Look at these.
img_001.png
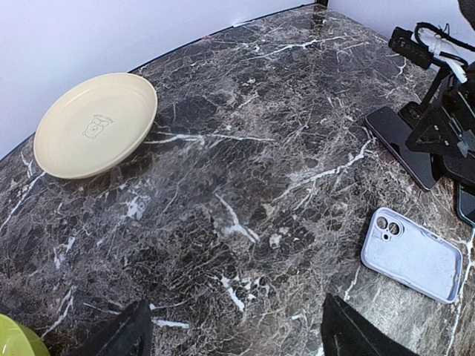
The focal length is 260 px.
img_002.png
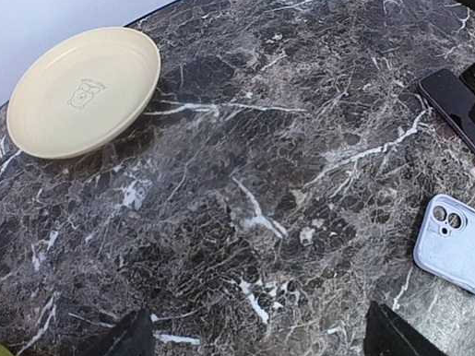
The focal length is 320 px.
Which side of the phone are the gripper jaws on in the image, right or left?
left
